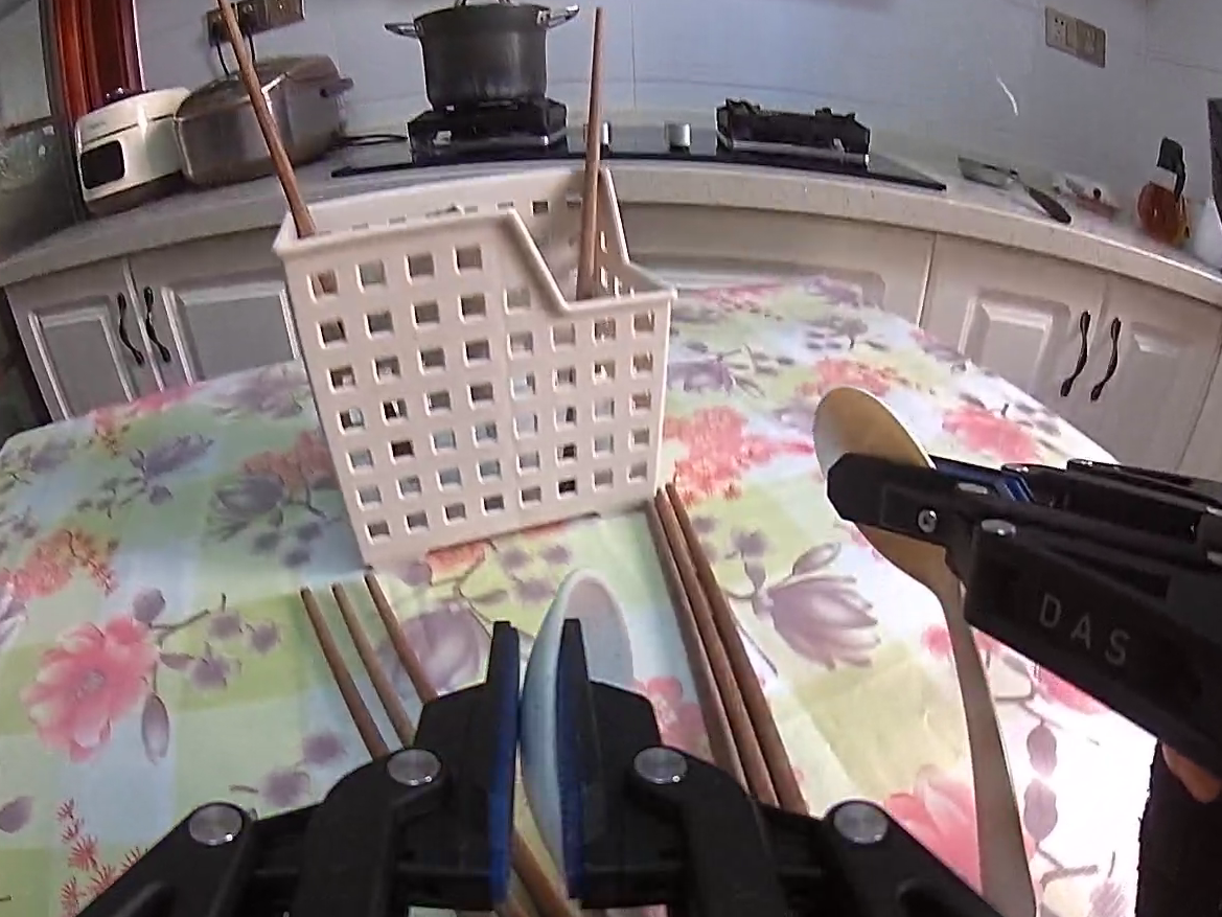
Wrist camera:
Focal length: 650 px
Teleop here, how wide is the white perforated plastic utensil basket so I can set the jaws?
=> 143 mm
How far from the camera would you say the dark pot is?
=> 774 mm
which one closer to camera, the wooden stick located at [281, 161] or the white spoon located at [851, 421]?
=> the white spoon
